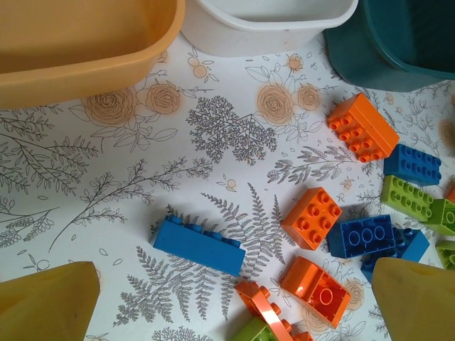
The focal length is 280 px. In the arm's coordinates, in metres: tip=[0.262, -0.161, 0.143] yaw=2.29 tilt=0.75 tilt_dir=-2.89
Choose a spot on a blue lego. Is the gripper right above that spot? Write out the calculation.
Blue lego: pixel (200, 245)
Going straight down, the gripper lands at: (178, 251)
Offset right in the picture ~ 0.015 m
Offset up in the picture ~ 0.003 m
Picture right, in the arm's axes = (cos(yaw), sin(yaw)) = (cos(2.29), sin(2.29)) = (-0.659, 0.752)
Picture up, in the arm's axes = (-sin(yaw), cos(yaw)) = (-0.752, -0.659)
Move = offset right * picture right + offset up * picture up = 0.015 * (-0.659, 0.752) + 0.003 * (-0.752, -0.659) = (-0.012, 0.009) m
Target = tip + move = (0.262, -0.161) + (-0.012, 0.009) = (0.250, -0.152) m
Distance to move = sqrt((-0.012)**2 + 0.009**2) = 0.015 m
Lined up (within 0.02 m)? 0.015 < 0.02, so yes
